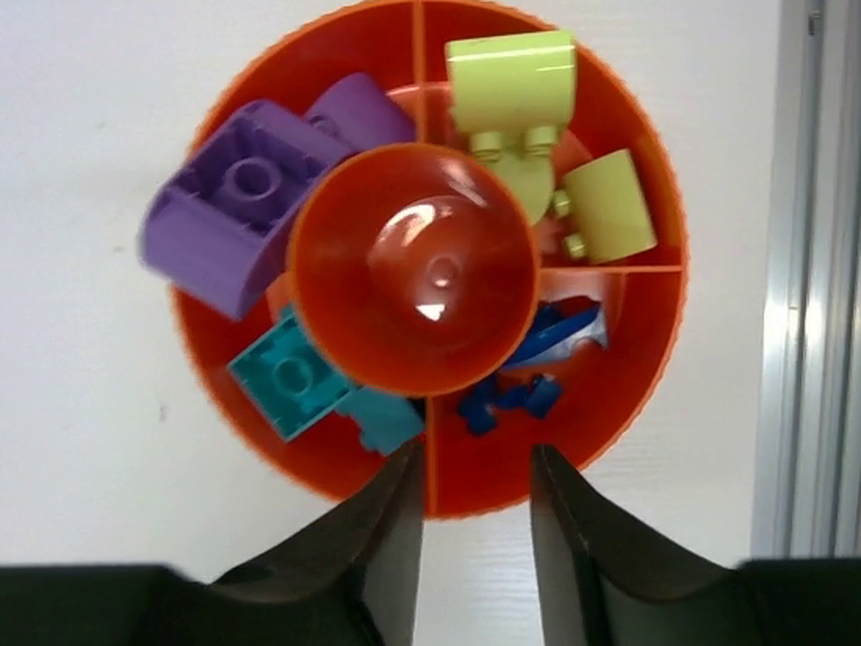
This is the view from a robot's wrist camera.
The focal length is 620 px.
Someone sees this photo directly on a screen. Which half, left or right, should they look at to find the purple brick at [216, 230]?
left
If the gripper shifted slightly left, as seen from its camera, would its distance to the purple brick at [216, 230] become larger or smaller?
smaller
